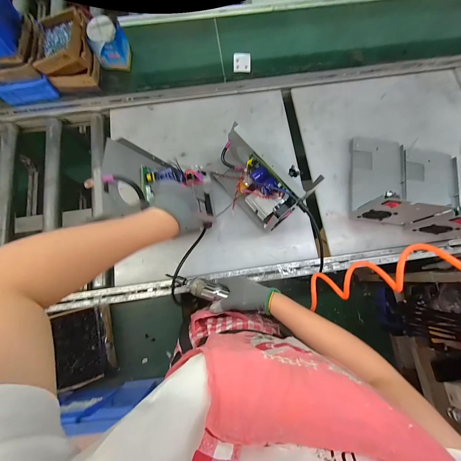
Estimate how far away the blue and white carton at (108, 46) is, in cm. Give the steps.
Opposite edges: (100, 15), (127, 71)
True size ≈ 20.9 cm
Size in the image = √((127 - 100)² + (71 - 15)²) = 62 px
Focal length ≈ 230 px
Distance from the camera = focal length × true size / size in the image = 230 × 20.9 / 62 = 77.5 cm
